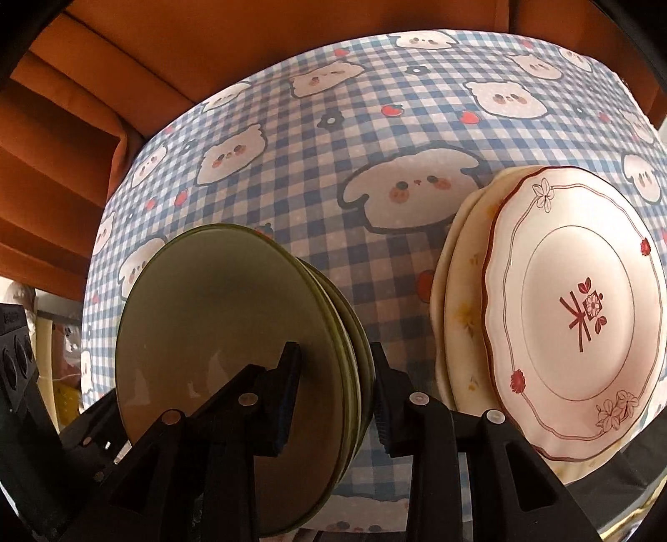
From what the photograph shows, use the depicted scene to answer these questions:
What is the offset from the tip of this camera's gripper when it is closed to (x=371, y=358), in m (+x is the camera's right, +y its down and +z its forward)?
(0.015, -0.007, -0.028)

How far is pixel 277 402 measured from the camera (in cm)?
7.8

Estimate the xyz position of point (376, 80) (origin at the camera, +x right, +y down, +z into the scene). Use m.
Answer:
(0.054, -0.249, 0.233)

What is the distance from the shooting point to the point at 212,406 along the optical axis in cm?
7.6

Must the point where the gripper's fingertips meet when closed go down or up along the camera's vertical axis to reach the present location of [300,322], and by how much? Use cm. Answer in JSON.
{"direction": "up", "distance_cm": 2.0}

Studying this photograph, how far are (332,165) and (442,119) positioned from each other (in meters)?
0.122

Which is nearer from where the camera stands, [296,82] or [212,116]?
[296,82]

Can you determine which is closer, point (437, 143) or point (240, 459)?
point (240, 459)

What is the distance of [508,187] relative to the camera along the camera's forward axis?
0.116m

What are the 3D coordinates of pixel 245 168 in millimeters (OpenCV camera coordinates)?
(-92, -127, 246)

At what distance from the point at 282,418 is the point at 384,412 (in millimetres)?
33

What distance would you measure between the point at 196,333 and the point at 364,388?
0.100m

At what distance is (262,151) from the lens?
245mm

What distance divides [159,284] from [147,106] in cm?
45.3

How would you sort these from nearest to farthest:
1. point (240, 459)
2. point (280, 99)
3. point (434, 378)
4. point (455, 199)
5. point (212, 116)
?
1. point (240, 459)
2. point (434, 378)
3. point (455, 199)
4. point (280, 99)
5. point (212, 116)

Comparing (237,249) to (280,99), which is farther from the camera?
(280,99)

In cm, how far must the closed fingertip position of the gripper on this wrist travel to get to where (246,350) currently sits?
4.9

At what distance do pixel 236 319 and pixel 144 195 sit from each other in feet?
1.125

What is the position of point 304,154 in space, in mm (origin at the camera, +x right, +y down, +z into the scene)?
(-26, -128, 226)

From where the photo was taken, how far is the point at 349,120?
0.222 meters

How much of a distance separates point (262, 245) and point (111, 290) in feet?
1.175

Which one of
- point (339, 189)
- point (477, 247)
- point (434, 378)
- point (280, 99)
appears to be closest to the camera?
point (477, 247)

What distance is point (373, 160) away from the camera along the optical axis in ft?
0.663

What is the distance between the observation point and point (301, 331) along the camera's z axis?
0.116 metres

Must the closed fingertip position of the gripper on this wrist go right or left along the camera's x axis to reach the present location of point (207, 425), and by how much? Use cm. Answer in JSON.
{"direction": "left", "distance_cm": 4.1}

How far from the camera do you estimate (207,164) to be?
0.889ft

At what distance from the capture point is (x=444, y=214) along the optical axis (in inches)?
6.82
